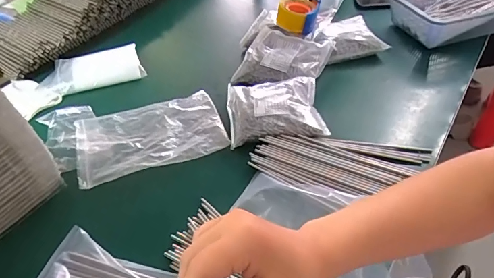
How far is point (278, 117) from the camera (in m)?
0.798
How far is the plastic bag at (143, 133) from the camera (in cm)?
79.8
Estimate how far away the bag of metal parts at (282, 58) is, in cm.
93.7
